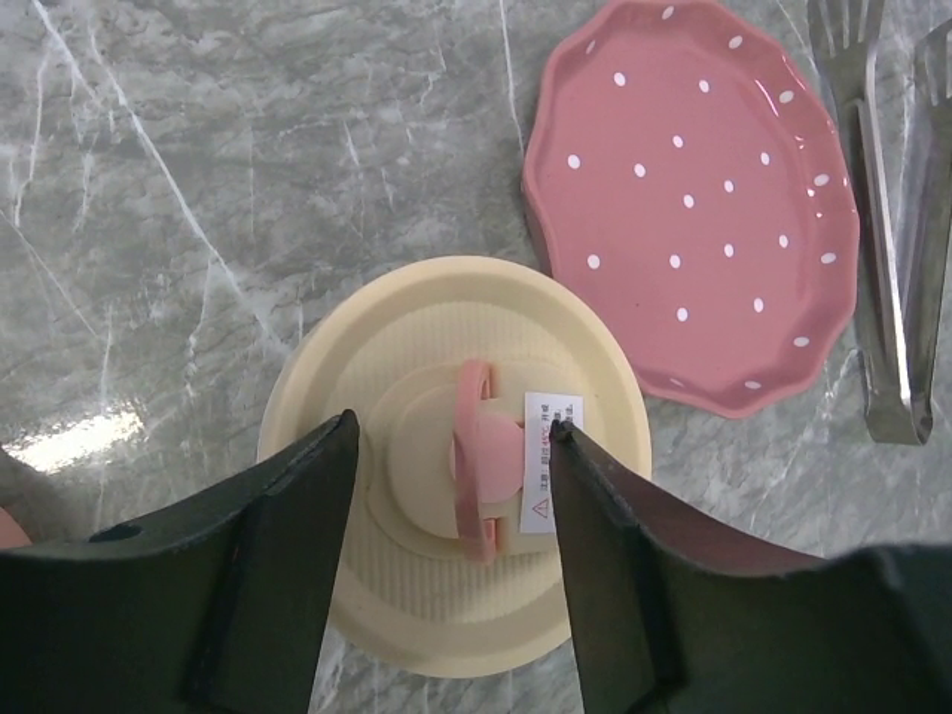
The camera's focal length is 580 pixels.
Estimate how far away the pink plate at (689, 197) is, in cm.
27.2
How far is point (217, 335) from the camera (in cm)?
19.7
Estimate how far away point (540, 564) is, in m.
0.170
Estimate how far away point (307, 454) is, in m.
0.115
